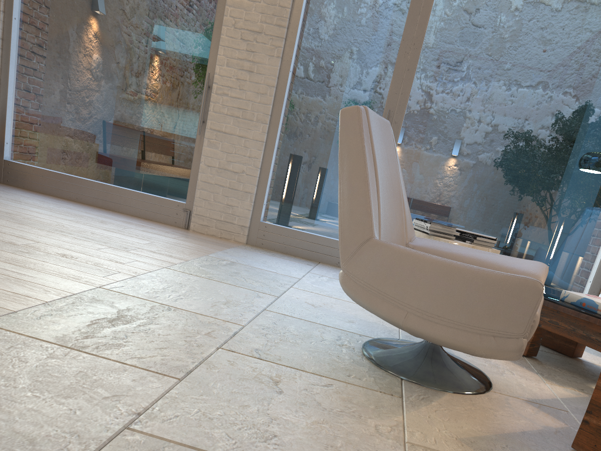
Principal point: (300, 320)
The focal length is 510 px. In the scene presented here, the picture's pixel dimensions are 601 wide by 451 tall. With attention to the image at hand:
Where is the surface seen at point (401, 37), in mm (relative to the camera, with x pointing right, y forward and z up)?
(809, 4087, 2264)

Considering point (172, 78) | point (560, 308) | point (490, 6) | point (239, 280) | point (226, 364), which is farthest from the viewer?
point (172, 78)

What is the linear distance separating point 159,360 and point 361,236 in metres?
0.88

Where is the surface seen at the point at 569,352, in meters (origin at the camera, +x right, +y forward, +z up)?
(1.61, 3.08, -0.19)

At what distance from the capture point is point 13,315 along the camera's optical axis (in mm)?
1773

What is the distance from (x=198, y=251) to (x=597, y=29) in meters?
3.42

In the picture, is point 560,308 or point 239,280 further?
point 239,280

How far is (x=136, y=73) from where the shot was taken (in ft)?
14.8

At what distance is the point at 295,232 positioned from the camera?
14.9 feet

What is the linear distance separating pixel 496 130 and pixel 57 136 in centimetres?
391

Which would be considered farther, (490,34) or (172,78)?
(172,78)

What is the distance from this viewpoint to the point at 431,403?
6.05 feet

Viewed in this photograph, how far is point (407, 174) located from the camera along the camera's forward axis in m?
4.31

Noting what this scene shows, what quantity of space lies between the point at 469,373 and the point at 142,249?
222cm

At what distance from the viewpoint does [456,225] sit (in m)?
4.34

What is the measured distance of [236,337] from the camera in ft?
6.79

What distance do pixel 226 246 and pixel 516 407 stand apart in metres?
2.85

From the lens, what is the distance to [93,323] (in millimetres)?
1865

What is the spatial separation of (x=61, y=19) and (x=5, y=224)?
247 cm

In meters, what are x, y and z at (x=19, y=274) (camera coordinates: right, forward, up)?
(-1.23, 2.24, 0.20)

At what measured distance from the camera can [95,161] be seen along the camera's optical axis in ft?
15.6

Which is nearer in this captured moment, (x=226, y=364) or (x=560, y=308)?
(x=226, y=364)

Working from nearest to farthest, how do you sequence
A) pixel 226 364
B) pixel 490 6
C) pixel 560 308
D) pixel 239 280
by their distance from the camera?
pixel 226 364
pixel 560 308
pixel 239 280
pixel 490 6
